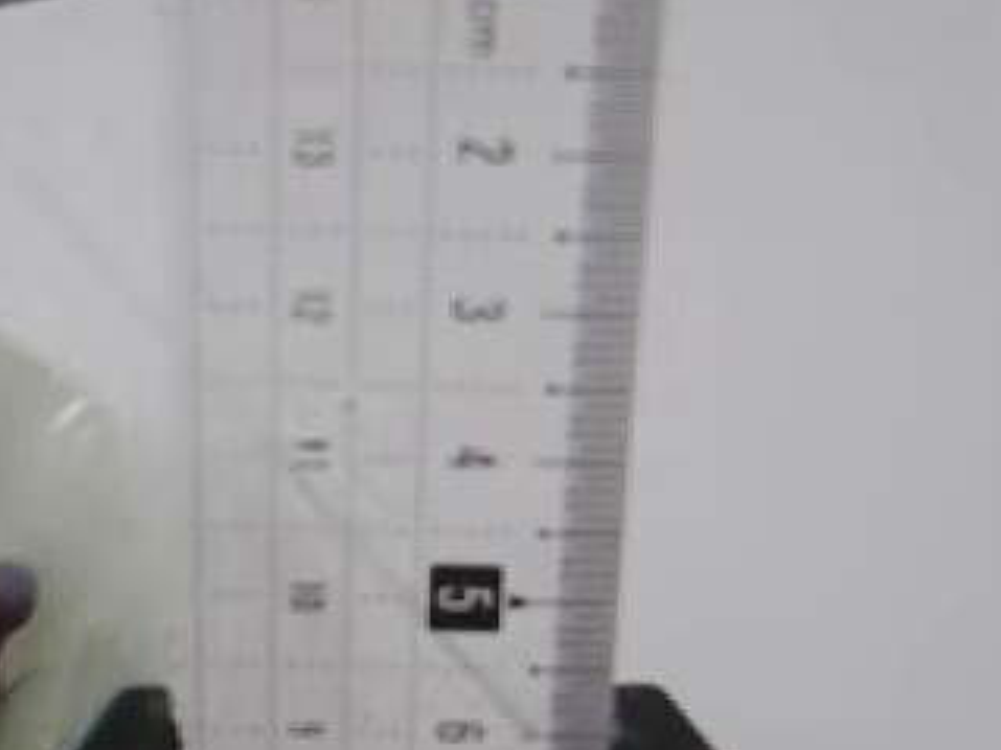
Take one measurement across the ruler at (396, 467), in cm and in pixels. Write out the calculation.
Actual size ≈ 2.8 cm
Endpoints: (196, 467), (622, 467)
Size in pixels = 622 - 196 = 426 px
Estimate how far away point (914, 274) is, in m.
0.653
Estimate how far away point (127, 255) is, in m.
0.611
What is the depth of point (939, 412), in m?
0.579
